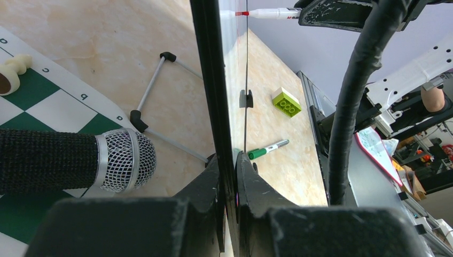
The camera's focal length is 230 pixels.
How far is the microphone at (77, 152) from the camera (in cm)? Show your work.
Actual size ≈ 3.6 cm
Endpoints: (77, 133), (78, 188)
Apparent size = √((78 - 77)² + (188 - 133)²) = 55 px
Distance from the camera = focal length · actual size / apparent size = 230 · 3.6 / 55 = 15.1 cm
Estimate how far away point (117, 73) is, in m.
0.263
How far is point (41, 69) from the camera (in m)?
0.203
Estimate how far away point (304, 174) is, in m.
0.451
